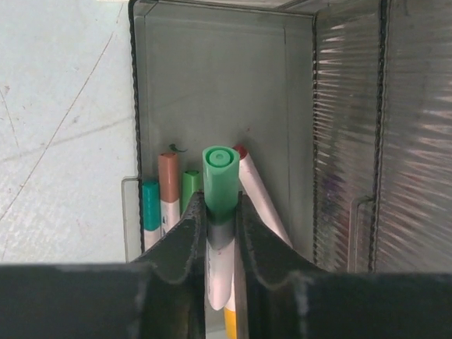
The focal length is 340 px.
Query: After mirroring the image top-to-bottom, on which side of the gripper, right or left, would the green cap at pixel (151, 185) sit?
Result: left
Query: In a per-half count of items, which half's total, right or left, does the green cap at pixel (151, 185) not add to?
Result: right
